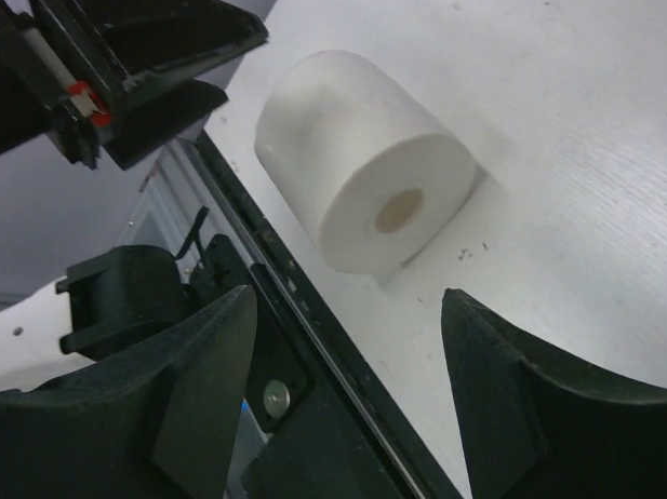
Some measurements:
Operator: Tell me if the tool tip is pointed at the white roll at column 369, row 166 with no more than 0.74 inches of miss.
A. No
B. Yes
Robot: A
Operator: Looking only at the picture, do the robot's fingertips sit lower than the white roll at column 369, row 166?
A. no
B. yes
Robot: B
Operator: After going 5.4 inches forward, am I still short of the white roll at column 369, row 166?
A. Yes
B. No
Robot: B
